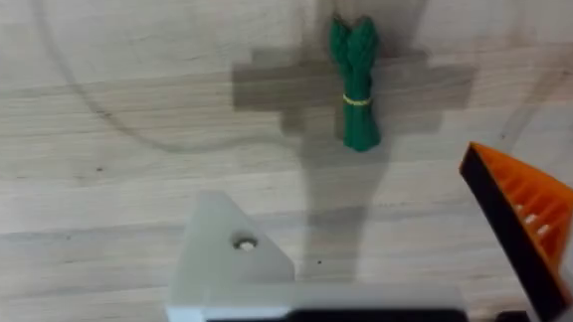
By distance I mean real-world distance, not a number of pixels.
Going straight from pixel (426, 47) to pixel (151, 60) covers 19.8 centimetres.
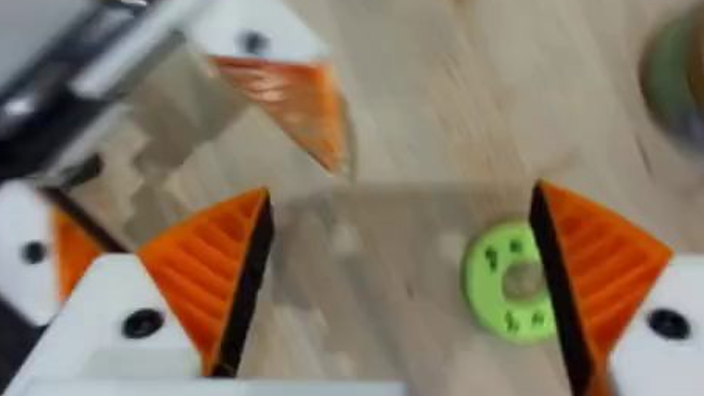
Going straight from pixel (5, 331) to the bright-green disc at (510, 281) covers 32.2 centimetres.
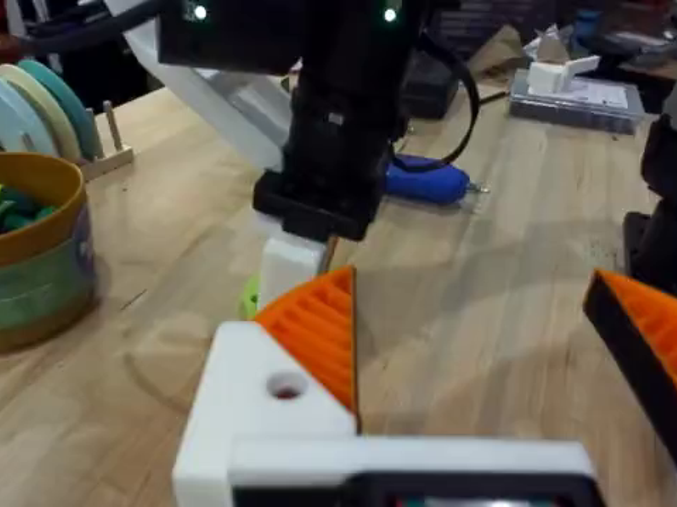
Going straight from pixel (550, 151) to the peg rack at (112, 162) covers 56.7 centimetres.
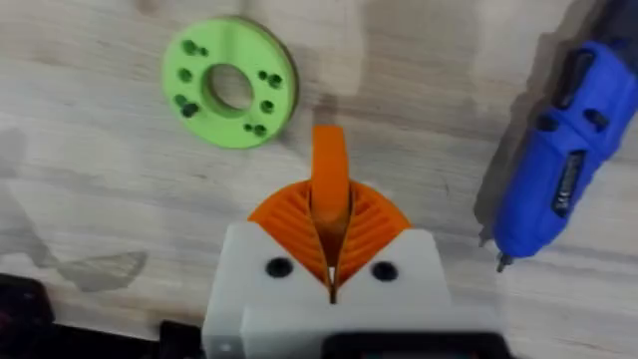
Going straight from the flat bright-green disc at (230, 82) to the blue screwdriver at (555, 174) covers 22.7 centimetres.
